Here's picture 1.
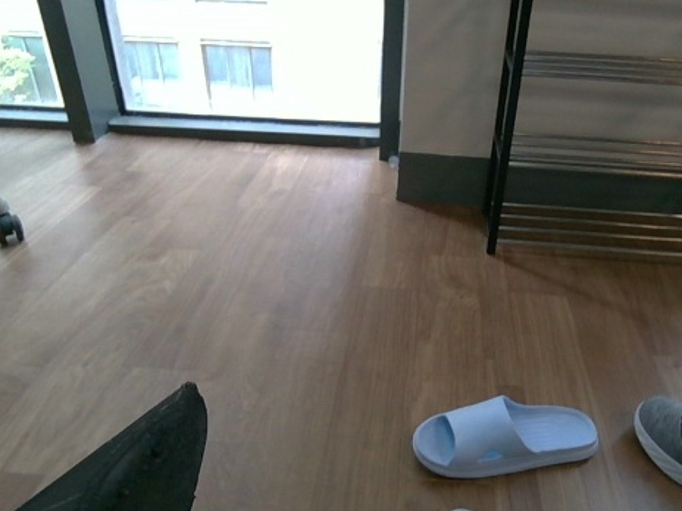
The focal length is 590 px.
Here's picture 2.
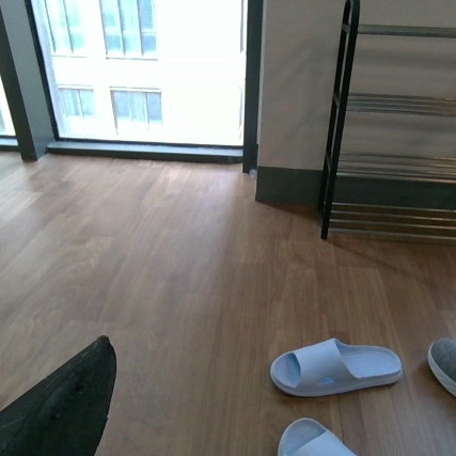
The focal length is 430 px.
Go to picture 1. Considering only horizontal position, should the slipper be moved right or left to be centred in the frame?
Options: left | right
left
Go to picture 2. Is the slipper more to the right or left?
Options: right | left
right
